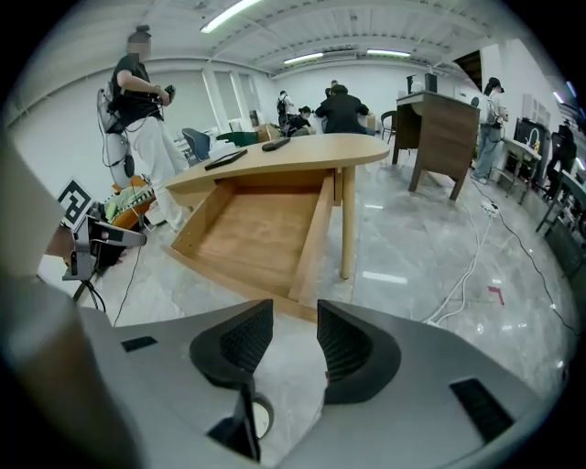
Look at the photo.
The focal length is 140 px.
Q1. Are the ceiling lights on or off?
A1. The ceiling lights are on.

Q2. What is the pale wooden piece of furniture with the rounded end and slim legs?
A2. A table or desk

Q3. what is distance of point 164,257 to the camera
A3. ~795 millimeters.

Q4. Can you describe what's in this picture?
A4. A gripper with black fingers faces a wooden desk in a bright, white-walled workshop where several people are standing or sitting in the background.

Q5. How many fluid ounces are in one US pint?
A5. 16 fluid ounces

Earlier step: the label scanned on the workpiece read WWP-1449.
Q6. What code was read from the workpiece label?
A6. WWP-1449

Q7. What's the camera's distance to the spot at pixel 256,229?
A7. ~317 millimeters.

